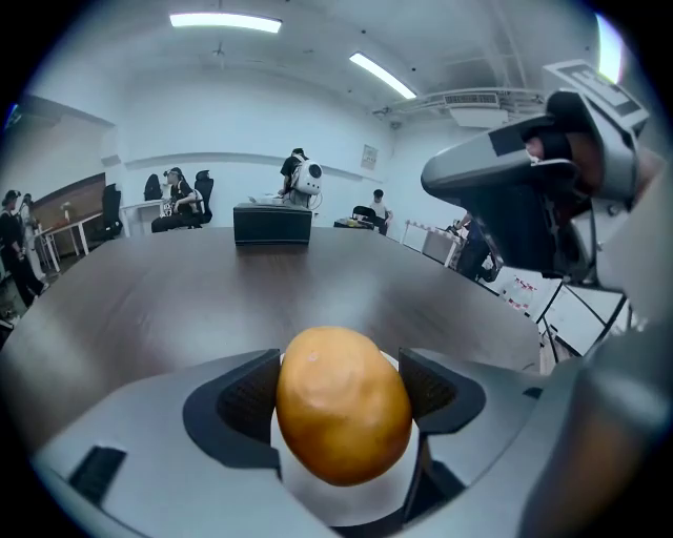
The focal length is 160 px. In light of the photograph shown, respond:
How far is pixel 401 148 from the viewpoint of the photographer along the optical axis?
11.303ft

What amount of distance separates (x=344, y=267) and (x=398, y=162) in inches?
182.82

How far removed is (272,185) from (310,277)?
3.420 meters

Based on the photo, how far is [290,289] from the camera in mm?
245

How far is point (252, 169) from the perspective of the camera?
2552 mm

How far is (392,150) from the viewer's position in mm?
3648

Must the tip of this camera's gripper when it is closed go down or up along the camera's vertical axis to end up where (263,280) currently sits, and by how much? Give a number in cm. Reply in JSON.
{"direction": "up", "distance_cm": 3.8}

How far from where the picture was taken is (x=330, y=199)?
368.5 centimetres

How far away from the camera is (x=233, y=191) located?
258.3cm

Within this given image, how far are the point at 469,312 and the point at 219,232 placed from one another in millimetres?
690

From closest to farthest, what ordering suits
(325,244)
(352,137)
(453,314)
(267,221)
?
(453,314), (267,221), (325,244), (352,137)

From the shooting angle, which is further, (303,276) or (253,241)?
(253,241)

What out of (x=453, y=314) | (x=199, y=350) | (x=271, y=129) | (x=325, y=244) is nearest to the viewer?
(x=199, y=350)

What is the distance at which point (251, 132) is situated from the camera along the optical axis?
7.057ft

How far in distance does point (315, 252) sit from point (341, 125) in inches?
156.56

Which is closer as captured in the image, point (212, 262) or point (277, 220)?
point (212, 262)

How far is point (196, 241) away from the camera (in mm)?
340

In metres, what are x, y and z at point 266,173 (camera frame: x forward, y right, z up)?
(2.720, -1.439, 1.936)

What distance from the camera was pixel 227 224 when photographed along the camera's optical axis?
2808mm

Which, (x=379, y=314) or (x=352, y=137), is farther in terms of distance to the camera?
(x=352, y=137)

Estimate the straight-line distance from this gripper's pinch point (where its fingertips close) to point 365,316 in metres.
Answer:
0.115

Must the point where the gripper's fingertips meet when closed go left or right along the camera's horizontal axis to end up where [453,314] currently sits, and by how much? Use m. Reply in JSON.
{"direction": "right", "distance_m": 0.207}

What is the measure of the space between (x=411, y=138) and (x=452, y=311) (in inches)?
188.33

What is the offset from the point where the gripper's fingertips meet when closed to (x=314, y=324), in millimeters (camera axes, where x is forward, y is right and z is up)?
(82, -38, -13)

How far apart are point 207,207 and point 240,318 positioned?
305.9cm

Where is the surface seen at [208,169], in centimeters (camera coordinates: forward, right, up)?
(213.6, -238.4, 186.2)

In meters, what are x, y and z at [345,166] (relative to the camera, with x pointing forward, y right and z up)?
(3.375, 0.151, 2.481)
